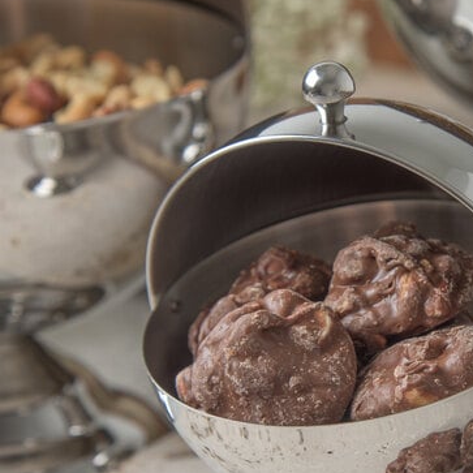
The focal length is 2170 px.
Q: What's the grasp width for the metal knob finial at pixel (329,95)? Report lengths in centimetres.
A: 1.4 cm.
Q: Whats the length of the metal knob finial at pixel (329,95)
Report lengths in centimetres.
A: 2.1 cm.
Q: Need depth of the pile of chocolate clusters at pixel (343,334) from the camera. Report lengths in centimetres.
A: 61.4 cm.
